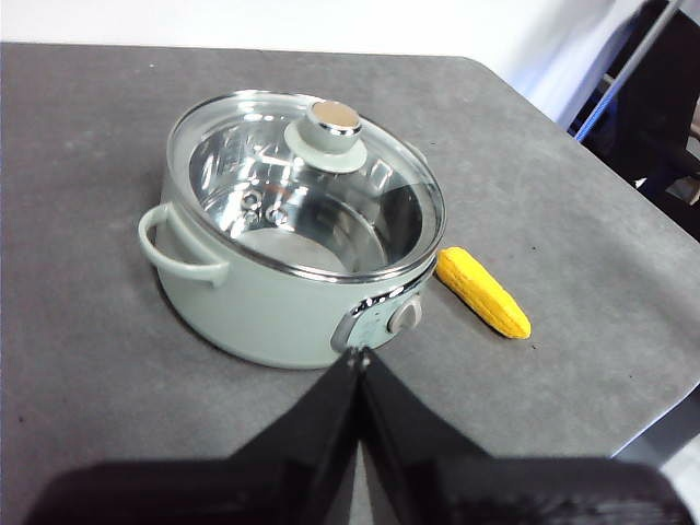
From this camera angle, which side of the yellow corn cob should you avoid searching to find the lid: left or right? -> right
To bring the yellow corn cob into the middle of the view after focusing on the lid, should I tell the operator to pan right or left? -> right
